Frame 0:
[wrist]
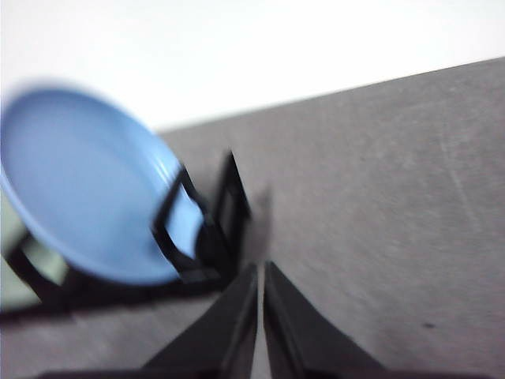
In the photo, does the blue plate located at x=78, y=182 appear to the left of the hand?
Yes.

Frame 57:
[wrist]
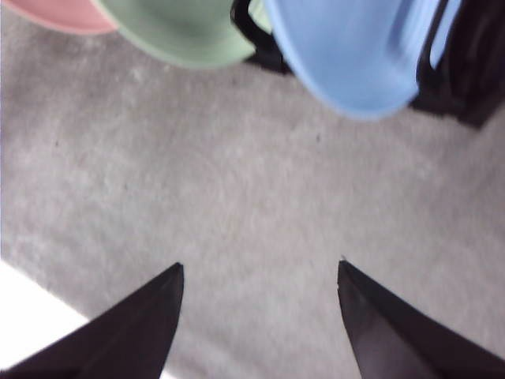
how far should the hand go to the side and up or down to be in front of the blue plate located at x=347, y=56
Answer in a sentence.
It needs 57 millimetres right and 68 millimetres up.

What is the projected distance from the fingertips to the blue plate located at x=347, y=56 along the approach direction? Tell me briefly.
144 millimetres or so.

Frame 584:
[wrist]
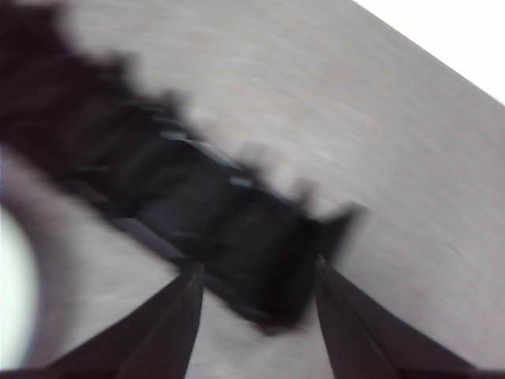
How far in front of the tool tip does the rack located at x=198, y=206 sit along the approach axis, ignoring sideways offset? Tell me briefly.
About 203 millimetres.

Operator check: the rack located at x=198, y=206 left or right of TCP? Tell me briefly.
left

